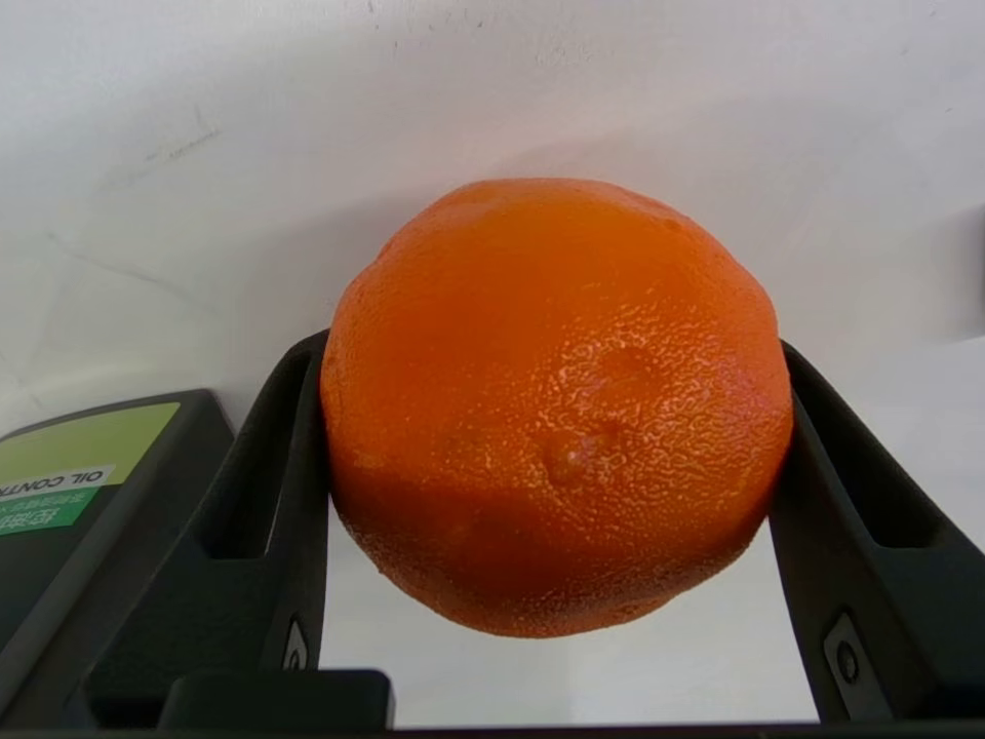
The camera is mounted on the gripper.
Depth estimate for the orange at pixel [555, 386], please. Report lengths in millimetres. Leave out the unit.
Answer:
79
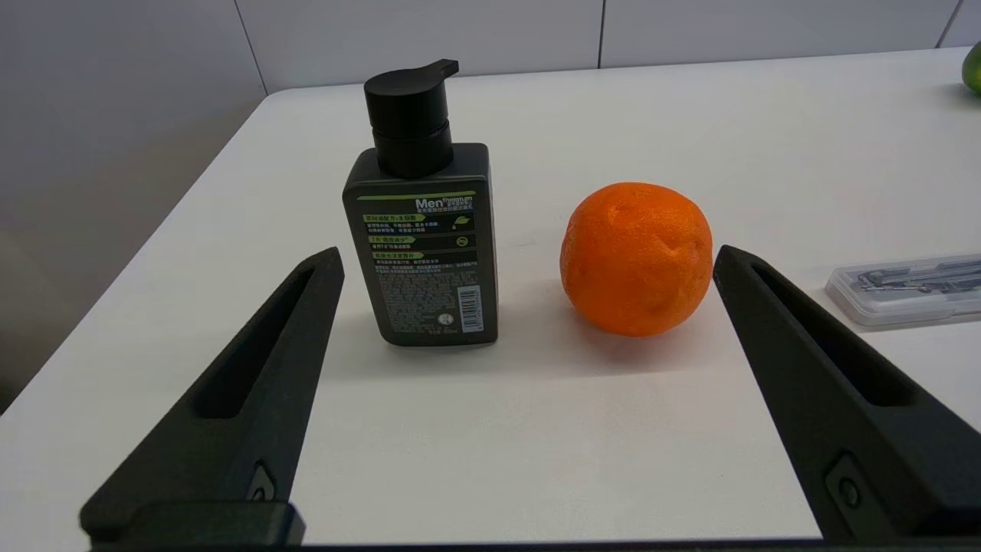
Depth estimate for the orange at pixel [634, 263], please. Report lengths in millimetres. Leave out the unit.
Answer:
226
